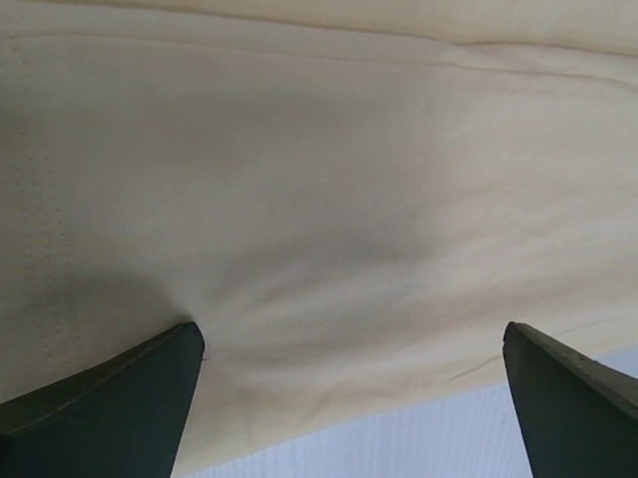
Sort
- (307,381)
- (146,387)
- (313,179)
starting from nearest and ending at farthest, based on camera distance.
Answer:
(146,387), (313,179), (307,381)

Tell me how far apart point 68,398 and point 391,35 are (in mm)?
110

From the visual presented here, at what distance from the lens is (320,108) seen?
13.6 cm

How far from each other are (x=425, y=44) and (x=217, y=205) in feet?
0.226

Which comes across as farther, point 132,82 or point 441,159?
point 441,159

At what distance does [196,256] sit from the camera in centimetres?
14.1

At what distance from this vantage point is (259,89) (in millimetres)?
129

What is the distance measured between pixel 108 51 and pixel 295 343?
0.311ft

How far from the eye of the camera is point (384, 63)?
137 millimetres

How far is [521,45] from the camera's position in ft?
0.486

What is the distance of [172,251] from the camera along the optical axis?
0.454 feet

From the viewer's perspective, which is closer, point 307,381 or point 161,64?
point 161,64

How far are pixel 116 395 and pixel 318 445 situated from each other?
0.344 feet

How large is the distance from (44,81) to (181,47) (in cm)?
2.9

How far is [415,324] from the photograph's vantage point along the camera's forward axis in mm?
178

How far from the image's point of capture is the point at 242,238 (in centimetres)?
14.3

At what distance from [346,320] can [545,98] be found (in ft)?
0.304

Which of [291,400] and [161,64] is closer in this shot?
[161,64]

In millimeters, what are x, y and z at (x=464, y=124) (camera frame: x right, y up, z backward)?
(43, 33, -152)

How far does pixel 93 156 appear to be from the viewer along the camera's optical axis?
12.3 cm

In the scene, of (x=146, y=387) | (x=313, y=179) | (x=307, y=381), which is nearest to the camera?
(x=146, y=387)

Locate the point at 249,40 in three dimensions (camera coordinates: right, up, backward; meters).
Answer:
(-0.016, 0.045, -0.124)

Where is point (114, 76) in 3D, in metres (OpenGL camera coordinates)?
(-0.044, 0.035, -0.118)
